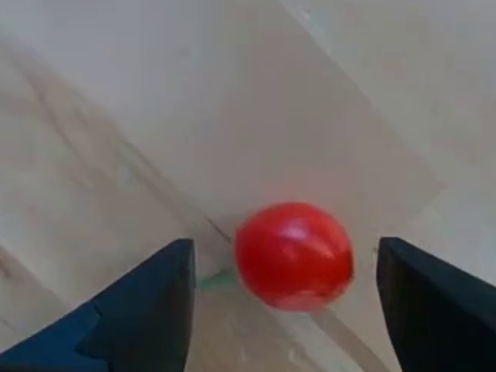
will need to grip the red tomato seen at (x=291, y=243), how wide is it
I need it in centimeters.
2.4 cm.
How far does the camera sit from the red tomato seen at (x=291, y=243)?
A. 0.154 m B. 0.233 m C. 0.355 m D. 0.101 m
D
